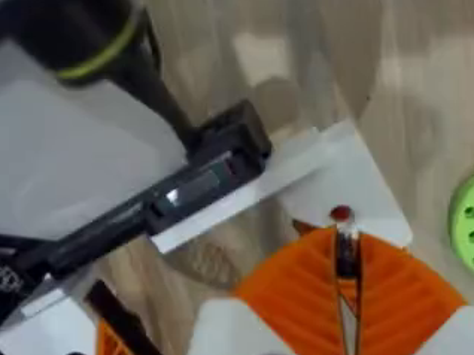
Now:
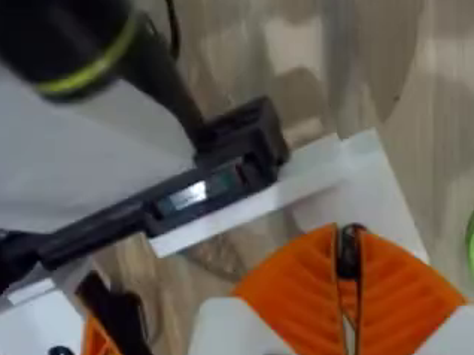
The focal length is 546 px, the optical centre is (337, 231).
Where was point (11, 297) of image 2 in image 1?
[24, 310]
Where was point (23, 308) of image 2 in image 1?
[36, 318]
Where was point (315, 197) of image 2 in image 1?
[302, 182]
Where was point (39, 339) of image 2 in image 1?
[54, 347]
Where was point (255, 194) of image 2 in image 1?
[246, 185]
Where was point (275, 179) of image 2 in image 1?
[262, 169]
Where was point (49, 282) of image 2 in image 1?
[60, 291]
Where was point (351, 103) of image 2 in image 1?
[324, 106]
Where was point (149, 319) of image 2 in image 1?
[151, 336]
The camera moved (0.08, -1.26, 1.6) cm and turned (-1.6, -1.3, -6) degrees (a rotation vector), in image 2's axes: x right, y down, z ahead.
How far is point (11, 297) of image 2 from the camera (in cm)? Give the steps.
Match in image 1: (24, 310)
Lens distortion: small
With the camera's turn undone = (24, 310) rotated by (1.6, 1.3, 6) degrees = (35, 262)
Shift in y = 262 - 297 = -35 px
Pixels from centre = 262 - 231 = 31 px
Depth = (focal length · move down - pixels from centre · move ahead) / shift = (546 · (-1.26) - 31 · 1.6) / (-35) = (-687.96 - 49.6) / (-35) = -737.56 / (-35) = 21.1 cm
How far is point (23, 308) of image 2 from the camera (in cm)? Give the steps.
Match in image 1: (36, 318)
Lens distortion: small
With the camera's turn undone = (36, 318) rotated by (1.6, 1.3, 6) degrees = (46, 271)
Shift in y = 271 - 308 = -37 px
Pixels from centre = 271 - 231 = 40 px
Depth = (focal length · move down - pixels from centre · move ahead) / shift = (546 · (-1.26) - 40 · 1.6) / (-37) = (-687.96 - 64) / (-37) = -751.96 / (-37) = 20.3 cm
